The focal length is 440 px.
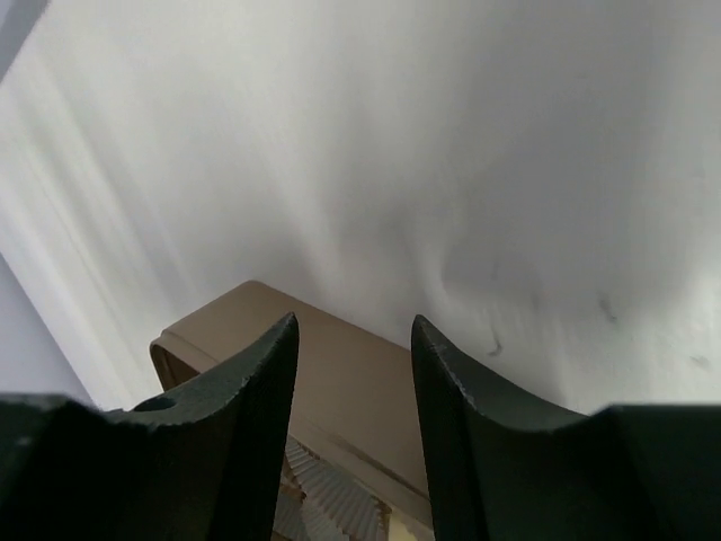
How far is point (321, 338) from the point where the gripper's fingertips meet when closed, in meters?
0.05

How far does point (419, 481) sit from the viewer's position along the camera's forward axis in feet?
0.44

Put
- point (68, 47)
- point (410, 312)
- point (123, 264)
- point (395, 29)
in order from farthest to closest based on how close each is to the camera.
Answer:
point (123, 264)
point (68, 47)
point (410, 312)
point (395, 29)

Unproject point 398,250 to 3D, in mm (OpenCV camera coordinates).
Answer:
(14, -7, 166)

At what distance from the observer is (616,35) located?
98mm

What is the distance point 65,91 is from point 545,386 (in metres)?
0.32

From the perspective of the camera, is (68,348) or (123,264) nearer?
(123,264)

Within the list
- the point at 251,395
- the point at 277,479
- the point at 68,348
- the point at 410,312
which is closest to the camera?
the point at 251,395

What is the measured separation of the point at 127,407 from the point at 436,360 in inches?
23.30

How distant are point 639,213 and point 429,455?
0.08m

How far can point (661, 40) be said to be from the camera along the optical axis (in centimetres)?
9.4

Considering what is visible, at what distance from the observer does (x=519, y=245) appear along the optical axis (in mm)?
135

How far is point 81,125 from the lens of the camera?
0.28m

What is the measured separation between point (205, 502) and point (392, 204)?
0.378 ft

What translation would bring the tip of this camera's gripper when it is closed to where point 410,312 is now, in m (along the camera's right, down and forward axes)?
(0.022, -0.001, 0.027)

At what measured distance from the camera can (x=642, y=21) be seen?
94 mm

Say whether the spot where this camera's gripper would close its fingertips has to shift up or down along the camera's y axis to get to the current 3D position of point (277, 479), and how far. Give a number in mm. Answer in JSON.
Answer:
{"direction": "down", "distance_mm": 33}

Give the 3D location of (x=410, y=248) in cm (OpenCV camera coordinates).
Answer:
(1.8, -0.8, 16.2)

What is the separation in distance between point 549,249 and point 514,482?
0.292ft

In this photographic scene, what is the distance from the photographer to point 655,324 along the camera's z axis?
121 mm

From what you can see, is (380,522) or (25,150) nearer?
(380,522)

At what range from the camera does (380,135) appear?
5.84 inches

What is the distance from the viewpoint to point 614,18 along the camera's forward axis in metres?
0.10

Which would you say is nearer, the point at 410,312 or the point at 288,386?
the point at 288,386

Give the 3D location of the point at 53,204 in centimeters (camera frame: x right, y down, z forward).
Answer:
(-27.6, -5.8, 39.0)

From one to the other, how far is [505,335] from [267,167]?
0.390ft

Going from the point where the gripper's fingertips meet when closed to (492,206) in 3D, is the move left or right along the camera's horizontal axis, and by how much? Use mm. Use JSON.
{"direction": "right", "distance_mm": 43}
